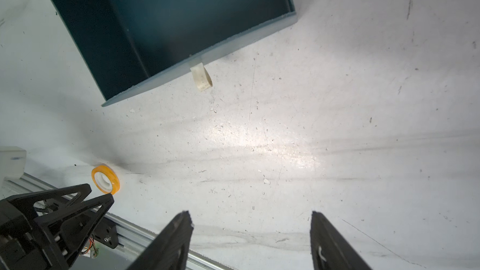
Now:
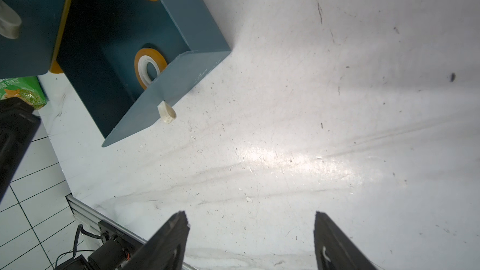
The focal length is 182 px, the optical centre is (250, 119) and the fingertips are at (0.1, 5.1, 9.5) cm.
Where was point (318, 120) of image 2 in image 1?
[368, 114]
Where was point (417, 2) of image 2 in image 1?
out of view
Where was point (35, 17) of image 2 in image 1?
out of view
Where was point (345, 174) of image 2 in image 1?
[377, 167]
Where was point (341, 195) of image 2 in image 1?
[366, 184]
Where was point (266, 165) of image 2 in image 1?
[297, 150]
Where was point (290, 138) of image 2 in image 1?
[333, 127]
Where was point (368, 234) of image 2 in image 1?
[379, 218]
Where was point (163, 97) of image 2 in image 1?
[201, 59]
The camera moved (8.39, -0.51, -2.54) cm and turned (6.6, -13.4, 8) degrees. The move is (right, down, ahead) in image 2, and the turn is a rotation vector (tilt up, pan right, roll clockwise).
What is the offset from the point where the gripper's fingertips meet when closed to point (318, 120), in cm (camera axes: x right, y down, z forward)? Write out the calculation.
Same point in image 1: (368, 114)
Lens distortion: small
Without the rotation = (368, 114) rotated by (-6.6, 13.4, -8) degrees = (439, 113)
Parallax in x = 439 - 318 = 121 px
Pixels from centre = 439 - 250 = 189 px
Depth = (focal length * move right - pixels from centre * move ahead) / parallax = (182 * 8.39 - 189 * (-2.54)) / 121 = (1526.98 - (-480.06)) / 121 = 2007.04 / 121 = 16.6 cm
Right of the camera = (x - centre x) * depth / focal length = (318 - 250) * 16.6 / 182 = 6.2 cm
Down from the camera = (y - centre y) * depth / focal length = (120 - 119) * 16.6 / 182 = 0.1 cm
From the fingertips = (right, down, depth) - fingertips = (6.2, 0.1, 16.6) - (0.1, 5.1, 9.5) = (6.1, -5.0, 7.1) cm
Between the fingers? no
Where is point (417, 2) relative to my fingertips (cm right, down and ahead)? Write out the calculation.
Same point in image 1: out of view, so can't triangulate
Depth ≈ 11.6 cm
Right of the camera ≈ 10.7 cm
Down from the camera ≈ -7.0 cm
From the fingertips = (right, down, depth) - fingertips = (10.7, -7.0, 11.6) - (0.1, 5.1, 9.5) = (10.6, -12.1, 2.1) cm
Between the fingers? no
